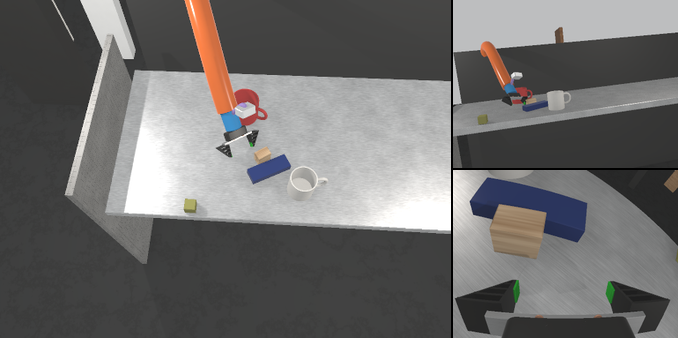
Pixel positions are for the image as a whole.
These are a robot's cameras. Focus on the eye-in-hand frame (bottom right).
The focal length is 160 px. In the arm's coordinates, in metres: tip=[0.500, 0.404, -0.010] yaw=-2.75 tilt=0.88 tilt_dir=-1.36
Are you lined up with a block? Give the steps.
Block: at (517, 231)
Going straight down, the gripper lands at: (558, 292)
Offset right in the image ~ -0.043 m
Offset up in the image ~ 0.035 m
Image right, in the arm's axes = (cos(yaw), sin(yaw)) = (cos(-2.75), sin(-2.75)) = (-0.924, -0.382)
Image up, in the arm's axes = (-sin(yaw), cos(yaw)) = (0.382, -0.924)
Move = offset right * image right + offset up * image up = -0.043 * (-0.924, -0.382) + 0.035 * (0.382, -0.924) = (0.053, -0.016) m
Target = tip + move = (0.500, 0.404) + (0.053, -0.016) = (0.553, 0.388) m
Distance to move = sqrt(0.053**2 + (-0.016)**2) = 0.055 m
Lined up (within 0.02 m)? 0.055 >= 0.02, so no
